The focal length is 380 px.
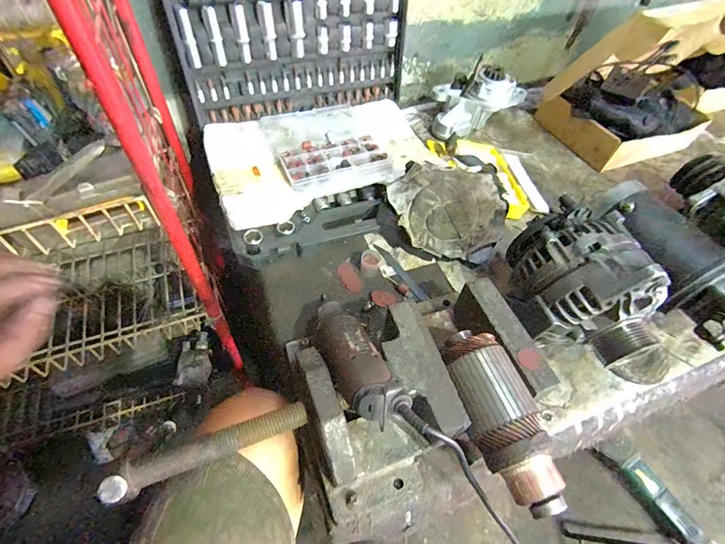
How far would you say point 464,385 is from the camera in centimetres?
38.4

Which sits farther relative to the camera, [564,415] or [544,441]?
[564,415]

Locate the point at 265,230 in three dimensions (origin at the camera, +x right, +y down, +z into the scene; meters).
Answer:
(-0.140, -0.060, 0.557)

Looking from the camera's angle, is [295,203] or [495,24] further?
[495,24]

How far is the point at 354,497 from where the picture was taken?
0.38 metres

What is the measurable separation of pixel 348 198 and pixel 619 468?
0.93m

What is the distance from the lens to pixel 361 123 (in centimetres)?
71.6

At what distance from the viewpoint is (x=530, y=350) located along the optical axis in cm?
41.5

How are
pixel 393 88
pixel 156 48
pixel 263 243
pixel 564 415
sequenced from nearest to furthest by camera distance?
pixel 564 415 < pixel 263 243 < pixel 156 48 < pixel 393 88

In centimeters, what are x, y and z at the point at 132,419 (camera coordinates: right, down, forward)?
(-51.1, 32.9, 85.7)

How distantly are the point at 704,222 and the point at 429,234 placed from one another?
42.8 centimetres

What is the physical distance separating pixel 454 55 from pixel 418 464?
82.6 cm

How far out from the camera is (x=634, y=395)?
19.68 inches

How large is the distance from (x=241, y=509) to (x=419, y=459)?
193mm

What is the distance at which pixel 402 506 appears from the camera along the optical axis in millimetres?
400

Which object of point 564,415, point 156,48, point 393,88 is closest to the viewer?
point 564,415

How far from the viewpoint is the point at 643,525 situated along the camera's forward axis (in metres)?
0.91

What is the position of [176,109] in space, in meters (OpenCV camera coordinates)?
(-0.348, -0.304, 0.721)

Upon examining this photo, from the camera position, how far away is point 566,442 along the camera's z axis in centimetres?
47.2

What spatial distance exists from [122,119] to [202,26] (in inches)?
11.78

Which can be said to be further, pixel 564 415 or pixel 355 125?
pixel 355 125

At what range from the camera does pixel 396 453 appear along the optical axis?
0.40 m

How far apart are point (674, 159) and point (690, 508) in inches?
33.81
